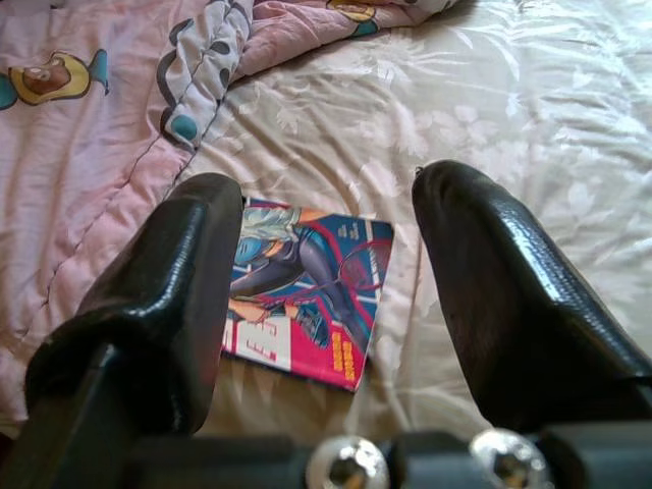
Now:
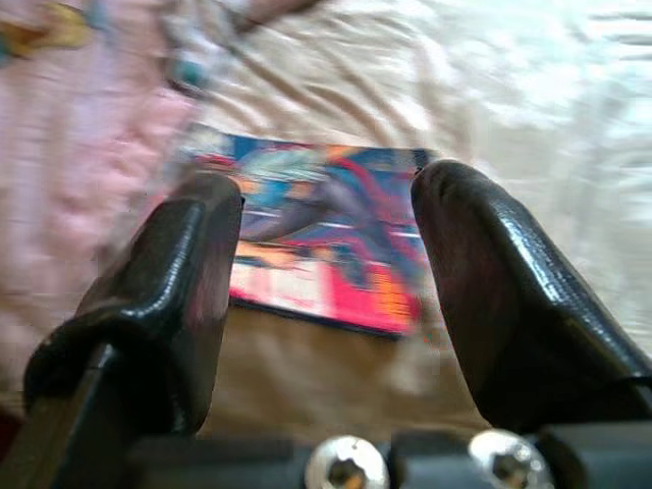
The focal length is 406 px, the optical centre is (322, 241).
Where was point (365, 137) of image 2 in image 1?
[335, 199]
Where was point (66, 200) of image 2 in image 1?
[62, 244]
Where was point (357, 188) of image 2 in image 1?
[324, 251]
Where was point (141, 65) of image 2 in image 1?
[137, 115]
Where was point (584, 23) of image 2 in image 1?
[537, 104]
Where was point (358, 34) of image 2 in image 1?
[338, 95]
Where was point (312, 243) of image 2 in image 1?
[280, 300]
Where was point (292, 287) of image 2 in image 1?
[261, 340]
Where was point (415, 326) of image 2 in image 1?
[362, 382]
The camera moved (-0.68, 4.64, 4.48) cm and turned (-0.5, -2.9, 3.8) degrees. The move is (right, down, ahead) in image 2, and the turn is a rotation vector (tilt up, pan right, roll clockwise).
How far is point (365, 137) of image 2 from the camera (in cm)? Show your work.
Same point in image 1: (335, 199)
Lens distortion: small
Without the rotation = (335, 199) rotated by (0.5, 2.9, -3.8) degrees = (353, 194)
Shift in y = 194 - 137 = 57 px
Pixels from centre = 194 - 241 = -47 px
Depth = (focal length × move down - pixels from centre × move ahead) / shift = (406 × 4.64 - (-47) × 4.48) / 57 = (1883.84 - (-210.56)) / 57 = 2094.4 / 57 = 36.7 cm
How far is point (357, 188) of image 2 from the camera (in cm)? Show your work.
Same point in image 1: (324, 251)
Lens distortion: small
Without the rotation = (324, 251) rotated by (0.5, 2.9, -3.8) degrees = (345, 247)
Shift in y = 247 - 188 = 59 px
Pixels from centre = 247 - 241 = 6 px
Depth = (focal length × move down - pixels from centre × move ahead) / shift = (406 × 4.64 - 6 × 4.48) / 59 = (1883.84 - 26.88) / 59 = 1856.96 / 59 = 31.5 cm
